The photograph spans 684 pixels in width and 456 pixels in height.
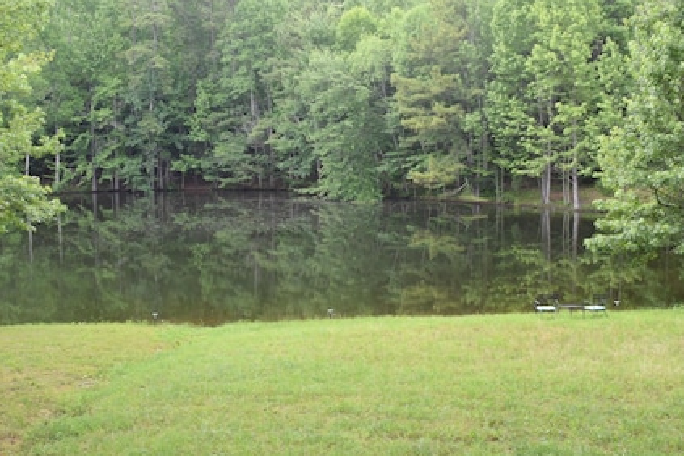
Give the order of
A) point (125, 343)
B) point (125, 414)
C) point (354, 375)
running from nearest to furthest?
point (125, 414) → point (354, 375) → point (125, 343)

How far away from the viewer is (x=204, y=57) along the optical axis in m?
66.1

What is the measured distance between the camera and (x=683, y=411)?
8510 mm

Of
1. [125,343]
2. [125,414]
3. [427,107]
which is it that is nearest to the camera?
[125,414]

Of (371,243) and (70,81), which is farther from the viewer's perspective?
(70,81)

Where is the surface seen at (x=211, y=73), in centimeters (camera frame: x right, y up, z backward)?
(-1346, 1588, -6524)

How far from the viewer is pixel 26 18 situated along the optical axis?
16.7 meters

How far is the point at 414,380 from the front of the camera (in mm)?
10174

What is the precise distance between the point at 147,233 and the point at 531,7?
29786 mm

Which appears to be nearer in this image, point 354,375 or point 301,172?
point 354,375

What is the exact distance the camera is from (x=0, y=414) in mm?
8874

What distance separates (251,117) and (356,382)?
2187 inches

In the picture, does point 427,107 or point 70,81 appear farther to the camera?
point 70,81

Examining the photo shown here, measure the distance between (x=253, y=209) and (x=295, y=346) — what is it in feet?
122

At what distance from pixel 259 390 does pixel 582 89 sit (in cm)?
3796

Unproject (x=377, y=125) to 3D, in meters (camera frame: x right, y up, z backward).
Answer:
(2.97, 8.80, -55.74)

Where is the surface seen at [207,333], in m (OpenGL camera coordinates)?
(-3.38, -2.65, -16.31)

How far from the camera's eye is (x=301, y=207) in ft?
166

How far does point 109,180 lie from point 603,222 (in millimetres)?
58345

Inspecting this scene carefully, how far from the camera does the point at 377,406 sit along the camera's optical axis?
8896 mm

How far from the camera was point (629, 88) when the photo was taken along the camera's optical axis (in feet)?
127

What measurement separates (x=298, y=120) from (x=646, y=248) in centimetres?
4467

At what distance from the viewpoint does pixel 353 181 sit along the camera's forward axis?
183ft
